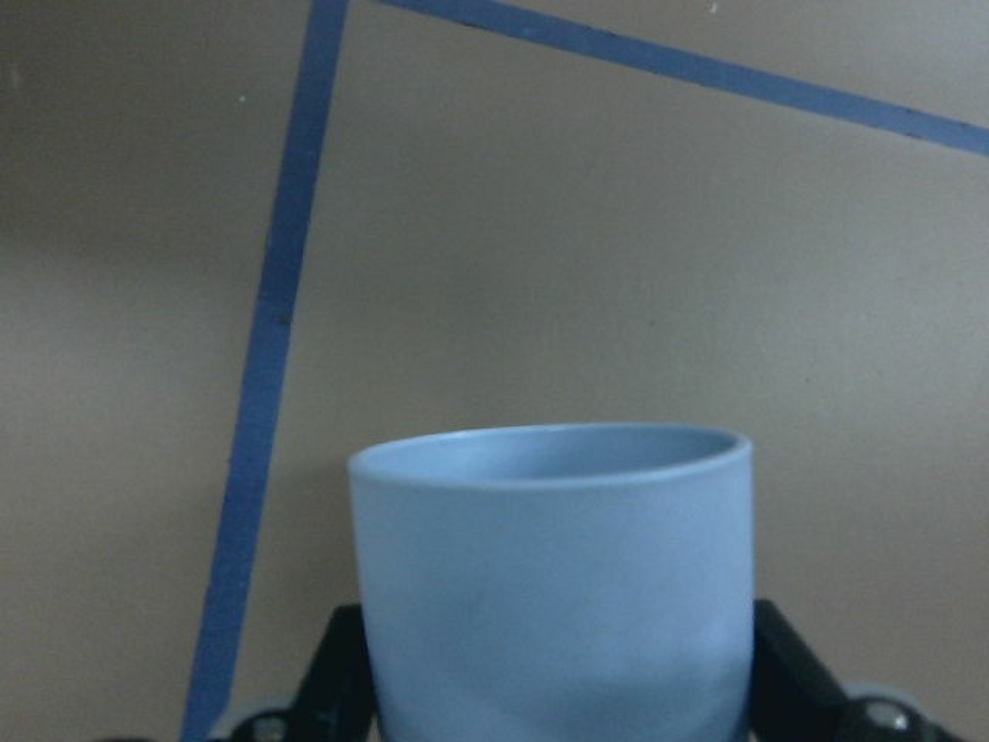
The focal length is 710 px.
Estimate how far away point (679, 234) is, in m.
0.204
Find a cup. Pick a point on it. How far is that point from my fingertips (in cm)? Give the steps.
Where the fingertips would meet: at (552, 634), depth ≈ 16.0 cm
Cup: at (557, 572), depth ≈ 11.9 cm
Forward = object depth − fingertip depth = 11.9 − 16.0 = -4.1 cm
Right of the fingertips ≈ -0.2 cm
Down from the fingertips ≈ -2.6 cm
Distance = √(forward² + right² + down²) = √((-4.1)² + (-0.2)² + (-2.6)²) = 4.9 cm
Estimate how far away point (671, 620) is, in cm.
12.5
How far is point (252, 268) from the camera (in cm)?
18.3
